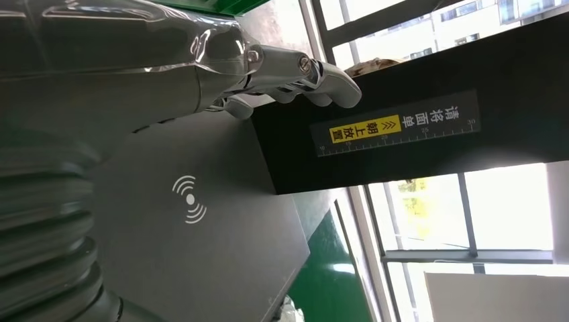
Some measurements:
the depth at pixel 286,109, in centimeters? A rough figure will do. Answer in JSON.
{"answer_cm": 40}
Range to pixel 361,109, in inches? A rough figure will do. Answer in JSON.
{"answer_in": 14}
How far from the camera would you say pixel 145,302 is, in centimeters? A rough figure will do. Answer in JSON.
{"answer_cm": 23}
